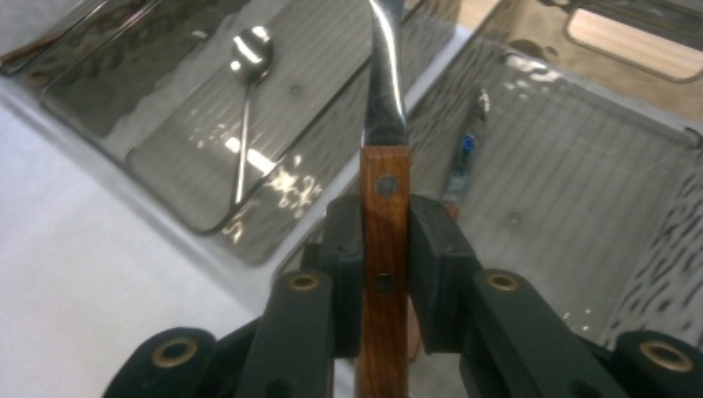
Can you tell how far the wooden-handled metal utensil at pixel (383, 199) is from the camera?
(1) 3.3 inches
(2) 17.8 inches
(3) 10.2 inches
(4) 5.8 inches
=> 1
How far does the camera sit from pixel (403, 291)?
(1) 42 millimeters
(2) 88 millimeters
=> 2
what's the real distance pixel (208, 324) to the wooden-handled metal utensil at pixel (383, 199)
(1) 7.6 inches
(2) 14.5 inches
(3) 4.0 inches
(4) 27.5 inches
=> 1
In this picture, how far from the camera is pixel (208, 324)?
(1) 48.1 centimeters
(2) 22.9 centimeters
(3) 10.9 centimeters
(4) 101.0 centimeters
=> 2
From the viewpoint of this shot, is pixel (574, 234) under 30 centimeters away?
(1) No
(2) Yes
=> 2
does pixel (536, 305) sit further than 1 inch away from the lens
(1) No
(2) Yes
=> 2
